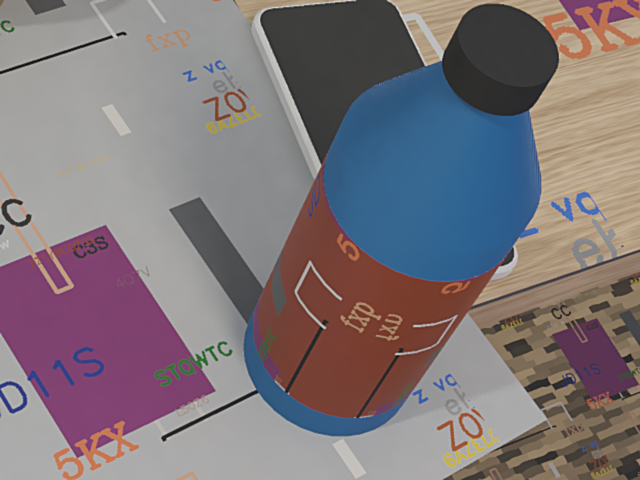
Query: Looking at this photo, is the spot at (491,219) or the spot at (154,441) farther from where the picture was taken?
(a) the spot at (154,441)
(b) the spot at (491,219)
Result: a
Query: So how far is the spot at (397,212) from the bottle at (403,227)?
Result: 0.005 m.
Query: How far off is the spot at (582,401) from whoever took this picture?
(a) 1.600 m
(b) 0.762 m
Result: a
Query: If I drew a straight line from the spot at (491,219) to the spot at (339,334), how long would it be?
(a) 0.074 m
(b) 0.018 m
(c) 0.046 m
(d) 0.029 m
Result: a
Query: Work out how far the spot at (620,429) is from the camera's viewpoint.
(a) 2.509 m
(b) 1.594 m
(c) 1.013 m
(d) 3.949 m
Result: b
